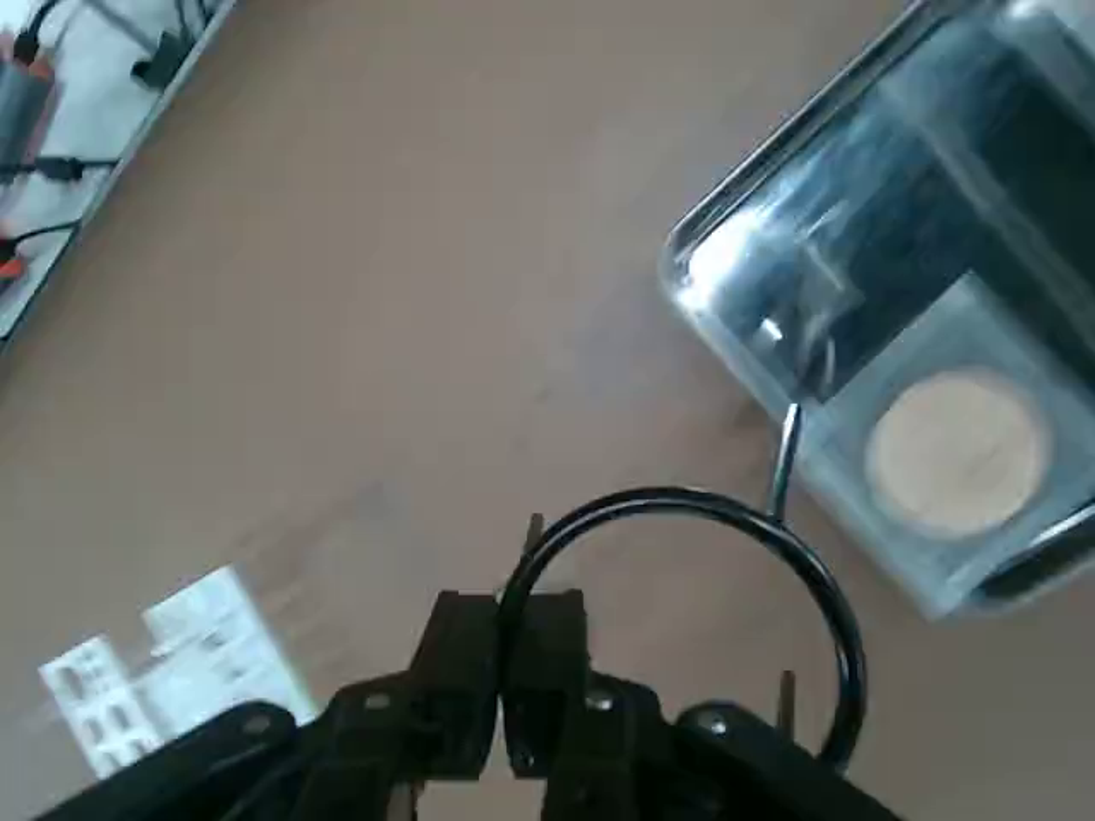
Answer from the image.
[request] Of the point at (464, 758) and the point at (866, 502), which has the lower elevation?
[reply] The point at (866, 502).
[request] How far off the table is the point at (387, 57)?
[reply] 0.0 centimetres.
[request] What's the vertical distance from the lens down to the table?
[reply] 38.3 centimetres.
